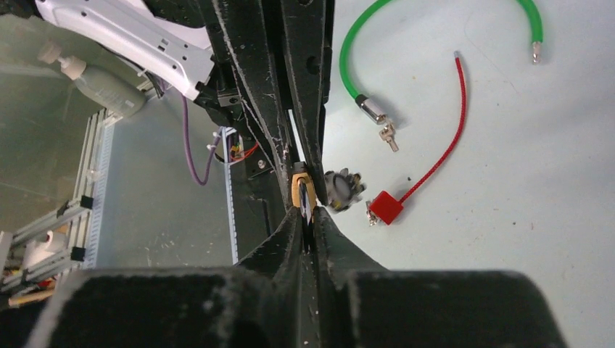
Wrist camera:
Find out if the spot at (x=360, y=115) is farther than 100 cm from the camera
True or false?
false
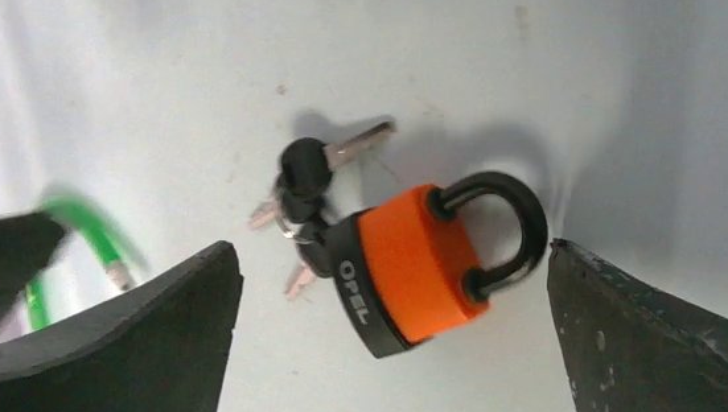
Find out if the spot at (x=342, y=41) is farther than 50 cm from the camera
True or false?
false
